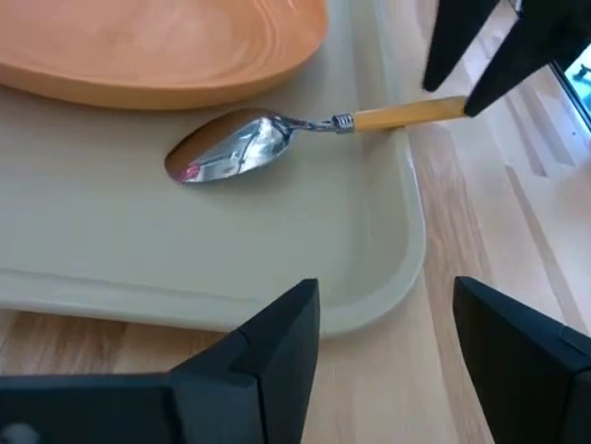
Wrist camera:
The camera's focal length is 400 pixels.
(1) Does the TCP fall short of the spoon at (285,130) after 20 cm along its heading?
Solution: no
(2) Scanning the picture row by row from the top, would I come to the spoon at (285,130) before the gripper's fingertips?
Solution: yes
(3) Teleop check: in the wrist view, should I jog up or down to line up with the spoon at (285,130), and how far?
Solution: up 3.2 cm
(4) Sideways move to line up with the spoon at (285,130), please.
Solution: left 4.4 cm
